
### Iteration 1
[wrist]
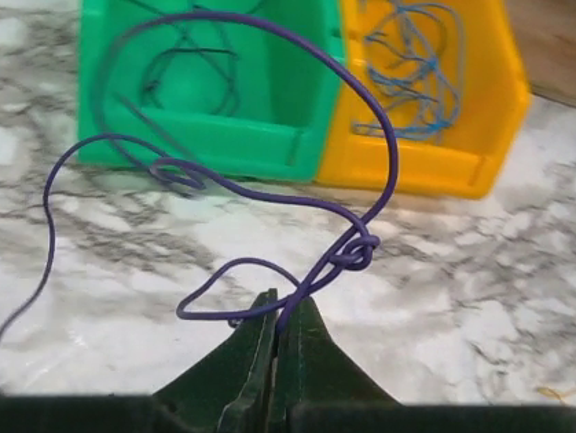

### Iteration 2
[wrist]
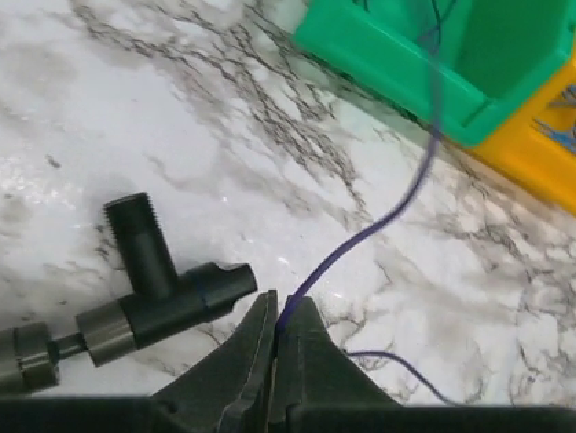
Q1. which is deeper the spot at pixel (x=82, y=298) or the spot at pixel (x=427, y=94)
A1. the spot at pixel (x=427, y=94)

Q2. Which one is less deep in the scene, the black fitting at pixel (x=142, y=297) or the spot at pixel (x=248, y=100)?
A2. the black fitting at pixel (x=142, y=297)

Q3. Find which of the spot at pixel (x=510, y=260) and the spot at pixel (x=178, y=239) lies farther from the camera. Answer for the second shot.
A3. the spot at pixel (x=510, y=260)

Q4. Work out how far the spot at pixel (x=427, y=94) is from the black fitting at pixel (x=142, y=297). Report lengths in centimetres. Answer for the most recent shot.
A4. 17.0 cm

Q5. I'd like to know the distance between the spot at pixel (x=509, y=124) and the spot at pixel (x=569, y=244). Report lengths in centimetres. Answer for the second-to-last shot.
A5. 13.2 cm

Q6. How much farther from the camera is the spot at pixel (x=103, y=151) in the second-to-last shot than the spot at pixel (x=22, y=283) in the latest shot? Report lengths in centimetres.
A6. 3.5 cm

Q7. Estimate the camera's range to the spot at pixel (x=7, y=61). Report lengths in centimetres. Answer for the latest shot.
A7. 22.5 cm

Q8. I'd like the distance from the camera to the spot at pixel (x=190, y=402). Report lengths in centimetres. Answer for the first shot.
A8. 7.5 cm

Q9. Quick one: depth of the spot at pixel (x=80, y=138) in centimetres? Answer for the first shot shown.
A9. 25.2 cm

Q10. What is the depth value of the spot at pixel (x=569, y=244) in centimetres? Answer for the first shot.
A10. 38.9 cm

